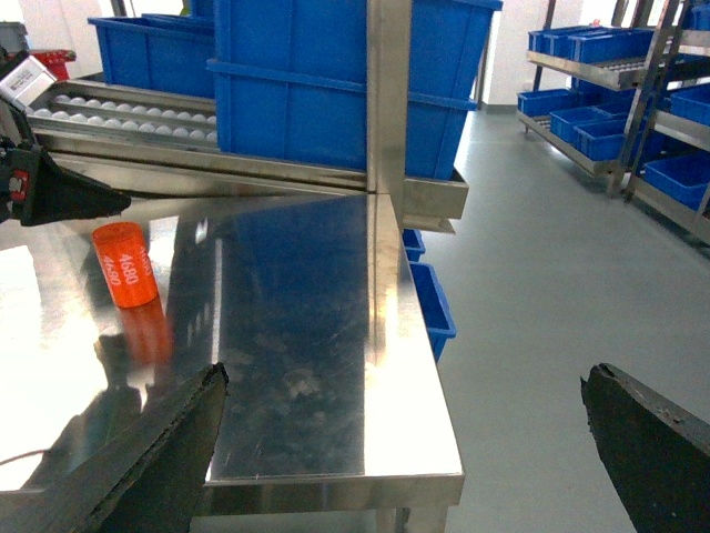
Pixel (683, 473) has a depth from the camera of 7.1 cm.
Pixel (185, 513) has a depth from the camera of 8.6 cm.
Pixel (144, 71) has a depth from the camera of 117.5 cm.
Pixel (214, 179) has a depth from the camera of 78.0 cm.
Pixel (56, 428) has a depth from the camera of 34.4 cm.
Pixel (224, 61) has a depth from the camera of 76.0 cm.
